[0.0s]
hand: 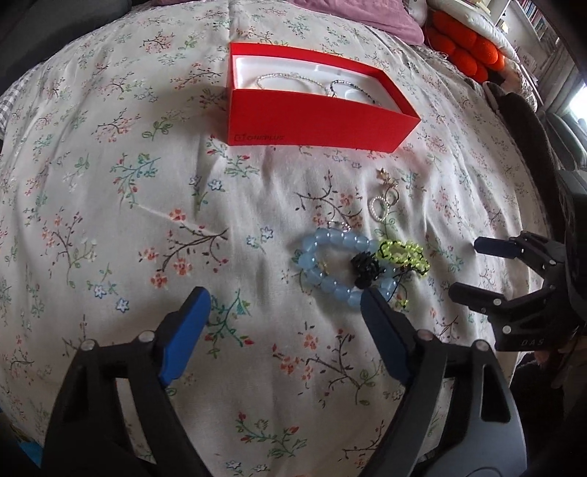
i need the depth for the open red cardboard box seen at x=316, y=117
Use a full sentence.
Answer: From the viewpoint of this photo, the open red cardboard box seen at x=316, y=117 is 162 millimeters away.
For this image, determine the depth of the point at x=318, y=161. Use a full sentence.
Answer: Measured from the camera, the point at x=318, y=161 is 183 millimeters away.
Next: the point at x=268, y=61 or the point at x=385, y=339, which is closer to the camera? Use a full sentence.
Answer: Between the point at x=268, y=61 and the point at x=385, y=339, the one more in the foreground is the point at x=385, y=339.
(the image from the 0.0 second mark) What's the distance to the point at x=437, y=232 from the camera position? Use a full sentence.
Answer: The camera sees the point at x=437, y=232 at a depth of 185 millimeters.
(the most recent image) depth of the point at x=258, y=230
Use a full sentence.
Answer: The point at x=258, y=230 sits 148 millimeters from the camera.
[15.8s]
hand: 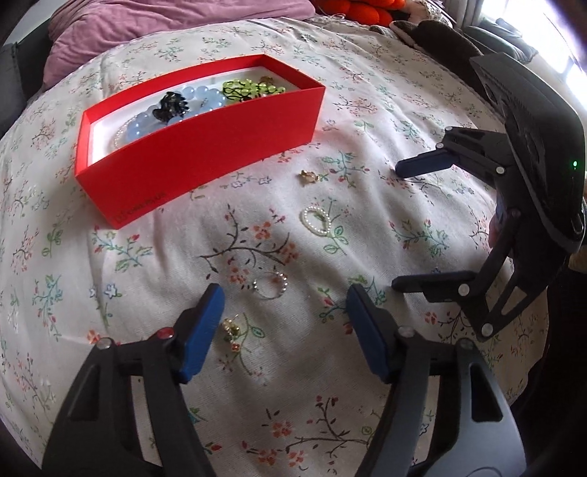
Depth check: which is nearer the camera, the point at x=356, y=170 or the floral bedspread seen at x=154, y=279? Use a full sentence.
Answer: Between the floral bedspread seen at x=154, y=279 and the point at x=356, y=170, the nearer to the camera turns out to be the floral bedspread seen at x=154, y=279.
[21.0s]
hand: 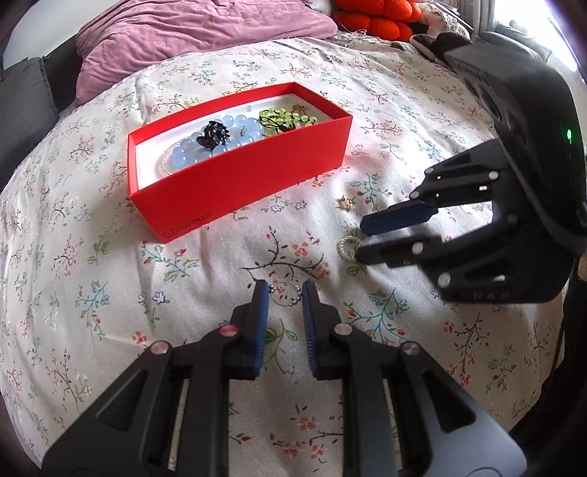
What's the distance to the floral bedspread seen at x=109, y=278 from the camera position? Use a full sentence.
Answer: The floral bedspread seen at x=109, y=278 lies at roughly 134 millimeters from the camera.
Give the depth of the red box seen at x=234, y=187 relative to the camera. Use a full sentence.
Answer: Looking through the camera, the red box seen at x=234, y=187 is about 158 millimeters away.
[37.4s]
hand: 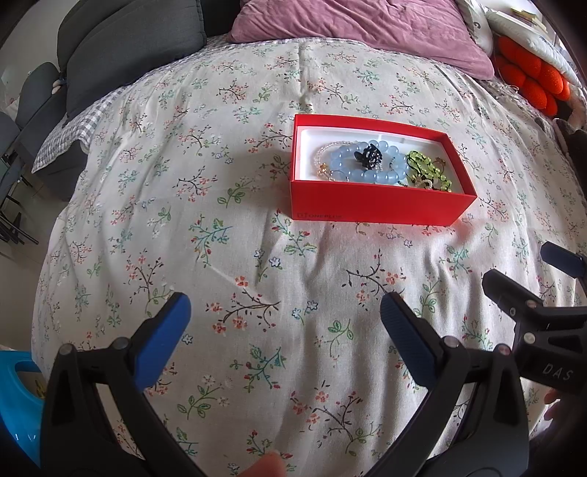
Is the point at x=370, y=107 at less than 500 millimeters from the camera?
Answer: yes
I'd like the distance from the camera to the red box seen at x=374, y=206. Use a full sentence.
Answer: The camera is separated from the red box seen at x=374, y=206 by 184 millimeters.
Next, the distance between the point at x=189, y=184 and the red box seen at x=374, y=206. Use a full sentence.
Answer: Measured in 3D, the distance from the point at x=189, y=184 to the red box seen at x=374, y=206 is 199 millimeters.
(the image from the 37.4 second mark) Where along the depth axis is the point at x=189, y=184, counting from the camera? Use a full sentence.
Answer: From the lens, the point at x=189, y=184 is about 241 millimeters away.
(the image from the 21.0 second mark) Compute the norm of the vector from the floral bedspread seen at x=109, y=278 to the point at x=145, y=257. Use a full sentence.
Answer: distance from the floral bedspread seen at x=109, y=278 to the point at x=145, y=257 is roughly 38 millimeters
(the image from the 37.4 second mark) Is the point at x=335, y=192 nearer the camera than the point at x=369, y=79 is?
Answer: yes
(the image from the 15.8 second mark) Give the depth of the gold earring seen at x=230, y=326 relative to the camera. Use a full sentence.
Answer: The gold earring seen at x=230, y=326 lies at roughly 108 millimeters from the camera.
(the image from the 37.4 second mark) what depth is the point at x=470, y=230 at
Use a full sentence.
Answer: The camera sees the point at x=470, y=230 at a depth of 187 millimeters.
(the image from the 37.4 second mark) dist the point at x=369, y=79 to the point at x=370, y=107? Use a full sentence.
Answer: A straight line from the point at x=369, y=79 to the point at x=370, y=107 would be 70 millimeters long.
